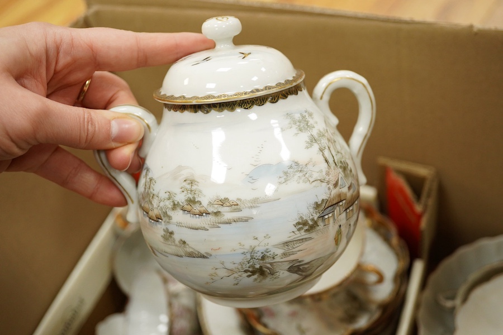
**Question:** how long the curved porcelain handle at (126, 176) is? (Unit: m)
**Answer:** 0.057 m

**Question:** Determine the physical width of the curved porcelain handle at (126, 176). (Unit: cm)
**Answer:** 2.5 cm

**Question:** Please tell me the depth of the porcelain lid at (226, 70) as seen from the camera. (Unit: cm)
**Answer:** 30.0 cm

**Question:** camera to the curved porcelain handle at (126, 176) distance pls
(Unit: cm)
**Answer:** 33.7 cm

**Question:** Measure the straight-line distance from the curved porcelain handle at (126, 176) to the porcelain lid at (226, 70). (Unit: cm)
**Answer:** 8.1 cm

